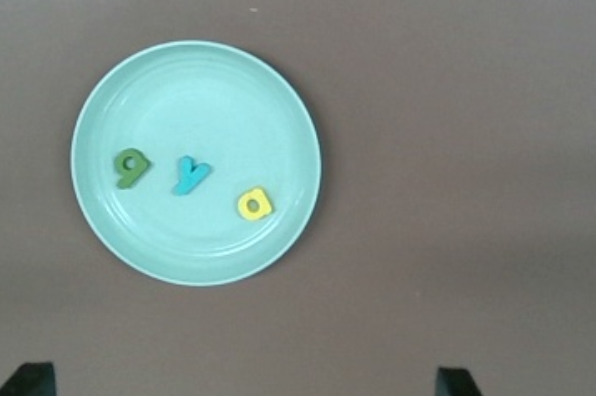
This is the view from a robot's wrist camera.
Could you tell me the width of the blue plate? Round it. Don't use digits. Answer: Twenty centimetres.
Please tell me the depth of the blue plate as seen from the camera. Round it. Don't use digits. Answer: Fifty-two centimetres.
